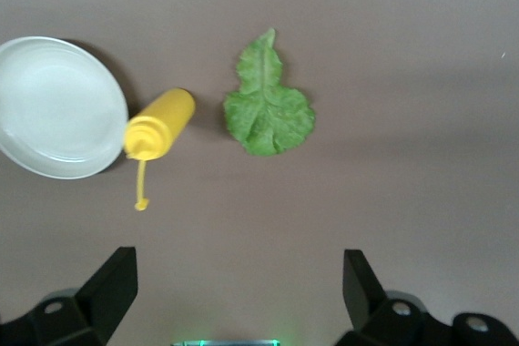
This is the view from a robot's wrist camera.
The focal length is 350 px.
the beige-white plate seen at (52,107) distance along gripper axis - 336 mm
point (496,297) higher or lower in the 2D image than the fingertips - Lower
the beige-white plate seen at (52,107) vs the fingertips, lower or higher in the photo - Higher
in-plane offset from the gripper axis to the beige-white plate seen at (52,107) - 286 mm to the left, 51 mm up
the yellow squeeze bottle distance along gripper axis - 195 mm
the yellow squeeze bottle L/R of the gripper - Left
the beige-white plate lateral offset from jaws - 286 mm to the left
